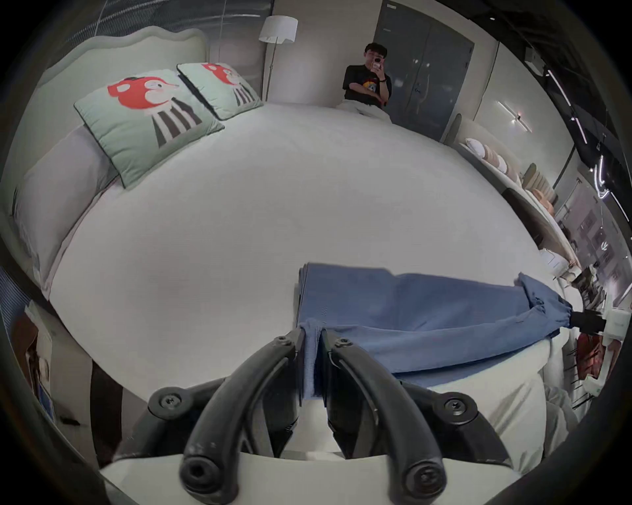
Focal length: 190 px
Compute the norm of the vector from the surface at (472, 238) to the surface at (361, 256). Answer in cm. Leave out the unit.
30
Tell me the distance from the viewpoint to the surface at (276, 96). Answer in cm. Leave out the unit.
194
How far from the surface at (195, 242) is the surface at (171, 217)? Answer in cm. Leave out the unit.
9
